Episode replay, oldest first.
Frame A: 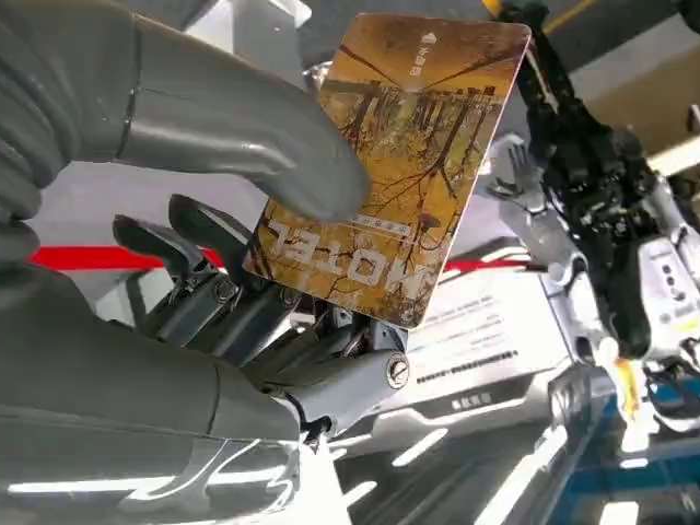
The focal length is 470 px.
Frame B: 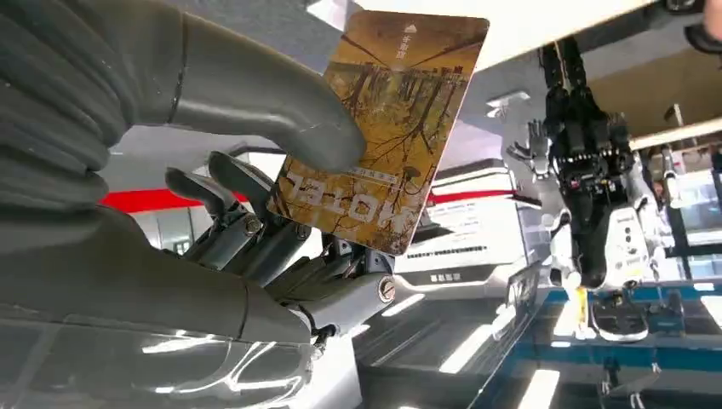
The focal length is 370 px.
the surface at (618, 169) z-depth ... 179 centimeters
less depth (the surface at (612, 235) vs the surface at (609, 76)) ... The surface at (612, 235)
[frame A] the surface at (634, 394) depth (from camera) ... 160 centimeters
